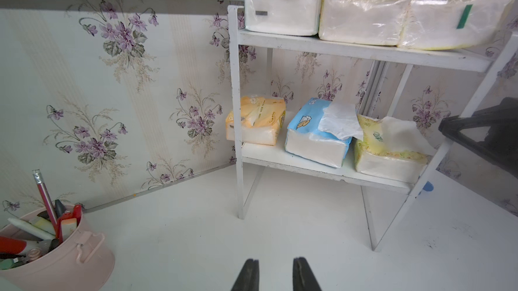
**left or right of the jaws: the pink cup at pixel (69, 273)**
Should be left.

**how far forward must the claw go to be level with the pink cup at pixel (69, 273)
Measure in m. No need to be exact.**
The pink cup at pixel (69, 273): 0.11 m.

